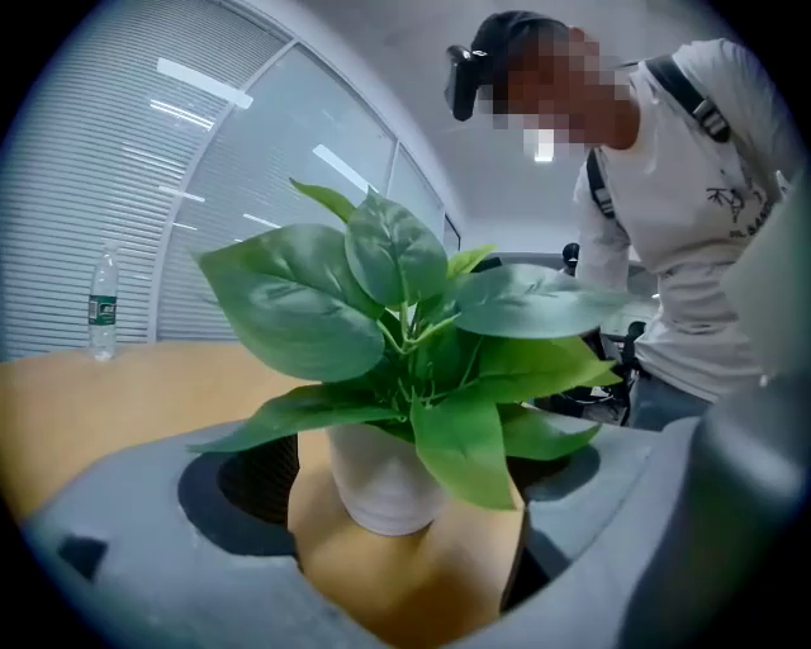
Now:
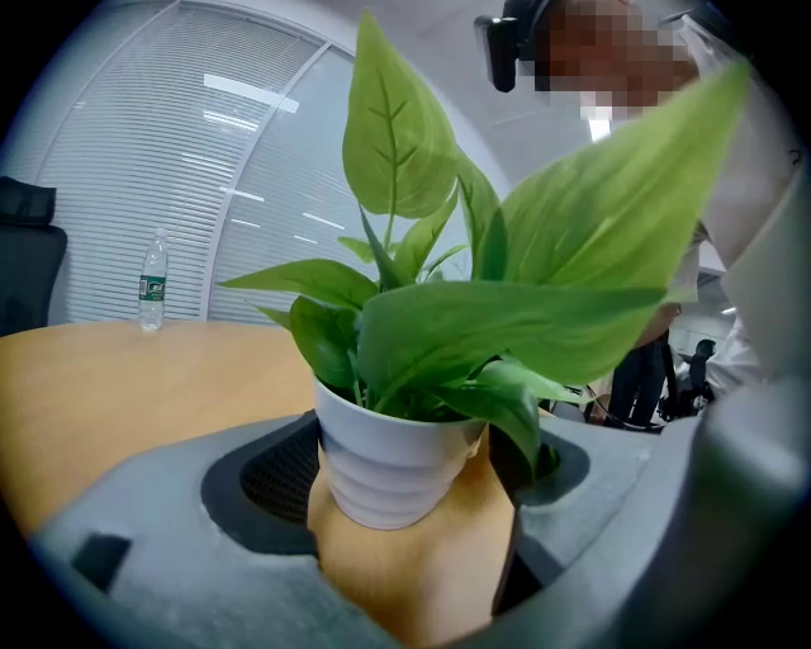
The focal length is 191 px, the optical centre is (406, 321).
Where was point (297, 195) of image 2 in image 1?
[249, 200]
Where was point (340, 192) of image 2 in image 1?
[293, 197]
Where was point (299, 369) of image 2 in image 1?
[277, 385]
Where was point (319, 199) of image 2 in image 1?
[272, 204]
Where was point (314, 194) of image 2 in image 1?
[267, 199]
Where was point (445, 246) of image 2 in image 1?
hidden
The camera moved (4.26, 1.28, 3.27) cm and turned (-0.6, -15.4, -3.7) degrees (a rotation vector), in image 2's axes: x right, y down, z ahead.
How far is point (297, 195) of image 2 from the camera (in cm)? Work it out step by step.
Match in image 1: (249, 200)
Lens distortion: too large to triangulate
Depth by eye ≈ 68.2 cm
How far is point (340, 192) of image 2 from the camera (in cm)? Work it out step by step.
Match in image 1: (293, 197)
Lens distortion: too large to triangulate
Depth by eye ≈ 80.7 cm
